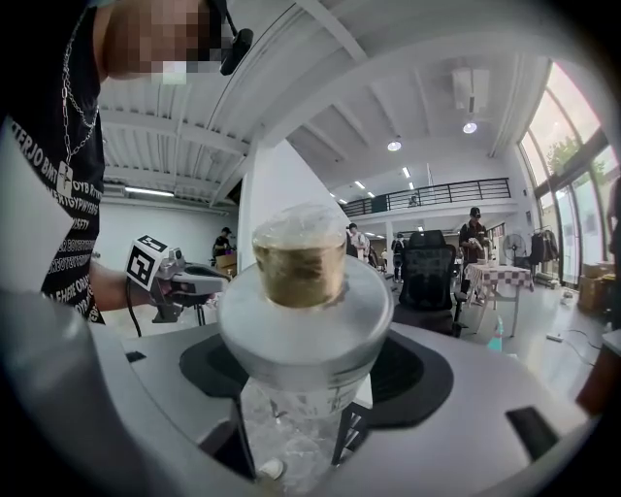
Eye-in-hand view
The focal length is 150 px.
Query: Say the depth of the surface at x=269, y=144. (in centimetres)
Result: The camera is 167.6 centimetres from the surface at x=269, y=144.
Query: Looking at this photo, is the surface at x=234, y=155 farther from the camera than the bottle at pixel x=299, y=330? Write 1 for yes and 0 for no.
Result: 1
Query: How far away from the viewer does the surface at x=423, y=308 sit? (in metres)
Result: 1.101 metres.
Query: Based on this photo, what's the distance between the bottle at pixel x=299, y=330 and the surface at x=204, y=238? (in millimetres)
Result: approx 5126 millimetres
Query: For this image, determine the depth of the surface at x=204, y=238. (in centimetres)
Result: Roughly 392.2 centimetres from the viewpoint.
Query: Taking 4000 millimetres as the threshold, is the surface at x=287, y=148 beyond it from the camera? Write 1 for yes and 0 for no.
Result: 0
